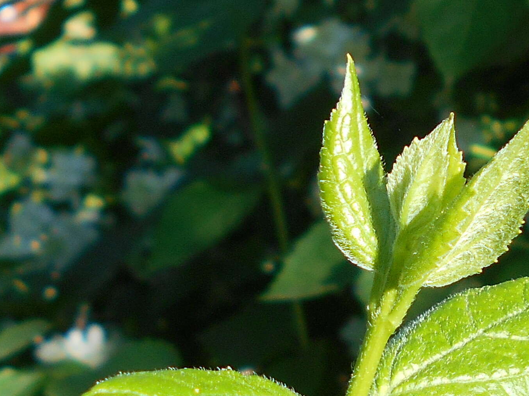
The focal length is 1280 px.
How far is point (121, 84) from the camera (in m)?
0.651
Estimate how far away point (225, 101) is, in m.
0.638
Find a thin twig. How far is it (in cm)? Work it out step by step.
Pixel: (270, 179)
Edge pixels: (243, 42), (305, 347)
Apparent size = sqrt((305 - 243)**2 + (347 - 42)**2) = 311 px
Actual size ~ 12.9 cm
Distance from the camera = focal length * actual size / apparent size = 1280 * 12.9 / 311 = 53.1 cm
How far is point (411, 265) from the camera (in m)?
0.250
